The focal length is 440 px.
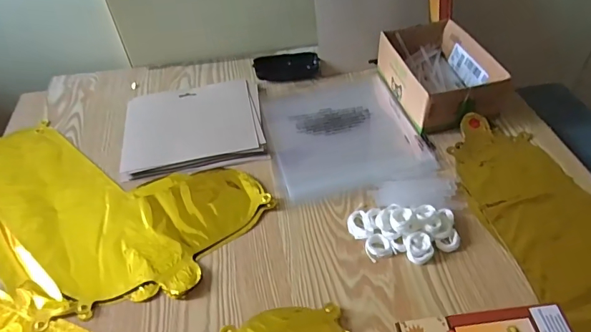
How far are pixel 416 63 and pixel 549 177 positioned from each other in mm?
277

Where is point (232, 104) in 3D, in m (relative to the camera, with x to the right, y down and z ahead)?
(-0.102, -0.098, 0.699)

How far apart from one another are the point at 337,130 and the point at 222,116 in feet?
0.594

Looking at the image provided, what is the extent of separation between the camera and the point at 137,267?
0.497 meters

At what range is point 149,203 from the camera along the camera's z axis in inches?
22.41

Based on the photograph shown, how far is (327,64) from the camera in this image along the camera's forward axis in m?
0.759

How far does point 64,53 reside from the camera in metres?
1.095

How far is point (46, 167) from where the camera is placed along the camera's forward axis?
63.0cm

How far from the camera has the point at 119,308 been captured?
466 millimetres

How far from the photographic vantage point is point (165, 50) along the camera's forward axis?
80.9cm

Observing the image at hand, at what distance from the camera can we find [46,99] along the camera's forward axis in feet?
2.492

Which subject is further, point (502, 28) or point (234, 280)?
point (502, 28)

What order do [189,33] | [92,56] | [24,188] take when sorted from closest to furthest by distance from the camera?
[24,188]
[189,33]
[92,56]

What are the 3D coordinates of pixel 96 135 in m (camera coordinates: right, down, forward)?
(-0.311, -0.048, 0.680)

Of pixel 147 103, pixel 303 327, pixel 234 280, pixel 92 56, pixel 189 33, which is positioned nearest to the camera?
pixel 303 327

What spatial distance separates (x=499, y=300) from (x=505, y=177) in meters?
0.187

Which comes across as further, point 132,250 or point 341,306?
point 132,250

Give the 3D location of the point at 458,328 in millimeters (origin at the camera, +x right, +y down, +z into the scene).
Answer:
(159, 159, 424)

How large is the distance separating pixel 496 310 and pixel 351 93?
1.359 feet

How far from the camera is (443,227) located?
49.1 cm

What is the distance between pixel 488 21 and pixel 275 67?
0.530 m

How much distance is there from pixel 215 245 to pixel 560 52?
0.858 meters
